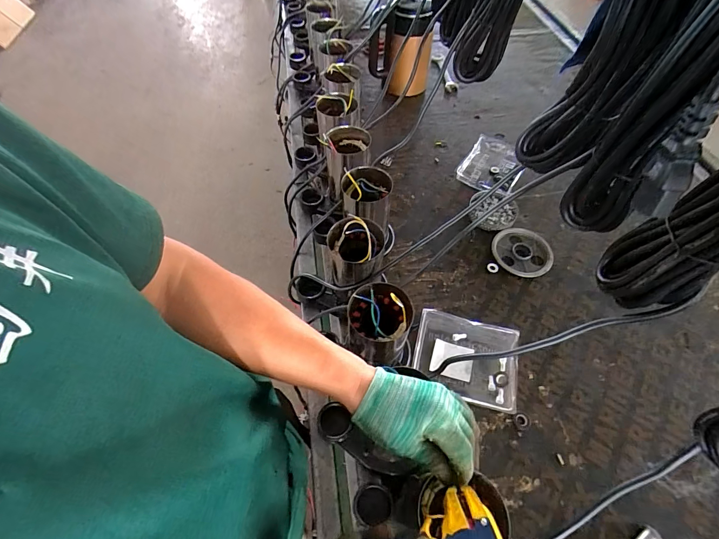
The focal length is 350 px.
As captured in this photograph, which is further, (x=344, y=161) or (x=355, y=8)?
(x=355, y=8)

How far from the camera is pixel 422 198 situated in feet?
2.748

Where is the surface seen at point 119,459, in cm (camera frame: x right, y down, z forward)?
(-13.7, 10.9, 20.0)

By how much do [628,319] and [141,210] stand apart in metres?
0.462

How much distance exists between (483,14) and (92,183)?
531mm

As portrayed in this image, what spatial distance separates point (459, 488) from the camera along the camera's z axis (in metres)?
0.340

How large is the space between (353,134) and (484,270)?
1.283 ft

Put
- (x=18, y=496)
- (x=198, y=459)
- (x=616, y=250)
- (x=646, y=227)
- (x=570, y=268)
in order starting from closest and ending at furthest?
(x=18, y=496), (x=198, y=459), (x=646, y=227), (x=616, y=250), (x=570, y=268)

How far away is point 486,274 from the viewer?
72.2 centimetres

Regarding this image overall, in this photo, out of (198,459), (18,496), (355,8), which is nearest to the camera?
(18,496)

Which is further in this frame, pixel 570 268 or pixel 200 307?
pixel 570 268

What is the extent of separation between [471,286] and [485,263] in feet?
0.221

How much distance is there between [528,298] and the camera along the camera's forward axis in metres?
0.682

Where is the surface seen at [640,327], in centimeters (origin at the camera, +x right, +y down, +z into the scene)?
(53.7, 11.1, 65.7)

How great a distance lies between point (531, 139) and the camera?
0.424 m

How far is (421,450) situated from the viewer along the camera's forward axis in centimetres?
35.2

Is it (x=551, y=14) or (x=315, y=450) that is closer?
(x=315, y=450)

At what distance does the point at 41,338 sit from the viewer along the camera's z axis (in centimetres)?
17.6

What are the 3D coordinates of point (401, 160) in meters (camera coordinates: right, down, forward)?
(0.109, -0.282, 0.903)

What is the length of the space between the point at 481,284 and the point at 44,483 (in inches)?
26.67

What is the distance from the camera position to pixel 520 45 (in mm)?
1323

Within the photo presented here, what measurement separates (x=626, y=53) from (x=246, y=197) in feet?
6.107

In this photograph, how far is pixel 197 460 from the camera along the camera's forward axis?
25.0 centimetres
